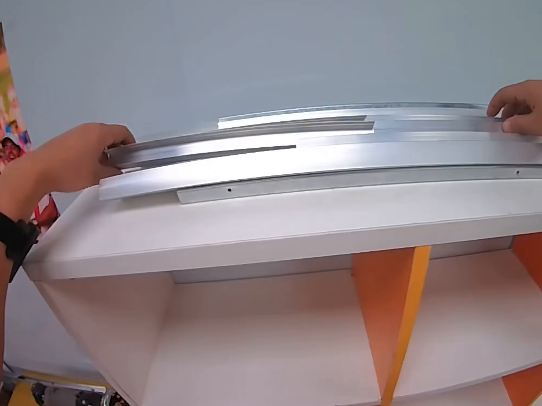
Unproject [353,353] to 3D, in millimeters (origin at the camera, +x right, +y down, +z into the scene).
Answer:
(145, 263, 530)

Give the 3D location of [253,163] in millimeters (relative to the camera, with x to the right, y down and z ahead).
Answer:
(-18, -39, 324)

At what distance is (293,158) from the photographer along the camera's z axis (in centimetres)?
32.1

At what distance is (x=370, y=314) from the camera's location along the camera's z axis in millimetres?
539

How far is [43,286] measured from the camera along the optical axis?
30.6 cm

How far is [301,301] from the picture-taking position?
625mm

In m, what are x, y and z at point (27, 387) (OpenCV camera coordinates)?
(-1.015, 0.695, 0.920)

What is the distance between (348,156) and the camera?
1.038ft

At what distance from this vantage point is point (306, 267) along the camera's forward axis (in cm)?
66.8

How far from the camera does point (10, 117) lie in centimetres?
50.2

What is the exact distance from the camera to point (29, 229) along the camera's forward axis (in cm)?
25.9

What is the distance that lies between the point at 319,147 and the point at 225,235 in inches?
5.03

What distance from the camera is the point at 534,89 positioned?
26.1 centimetres
